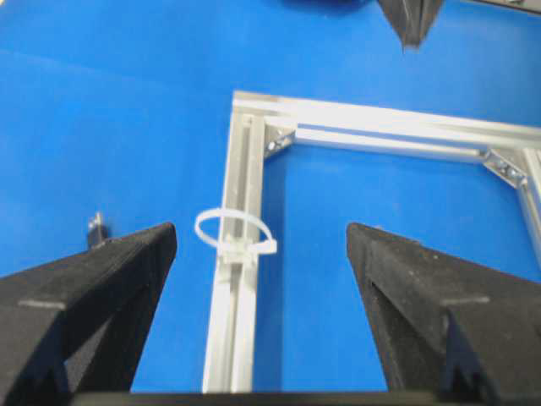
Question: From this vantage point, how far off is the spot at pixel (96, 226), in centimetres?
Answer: 41

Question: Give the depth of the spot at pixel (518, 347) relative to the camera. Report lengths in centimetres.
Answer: 8

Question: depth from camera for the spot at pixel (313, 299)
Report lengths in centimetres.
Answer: 40

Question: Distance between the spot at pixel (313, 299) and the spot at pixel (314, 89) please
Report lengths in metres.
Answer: 0.23

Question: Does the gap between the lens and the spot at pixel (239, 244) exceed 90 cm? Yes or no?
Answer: no

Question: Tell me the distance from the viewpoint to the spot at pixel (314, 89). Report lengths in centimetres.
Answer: 54

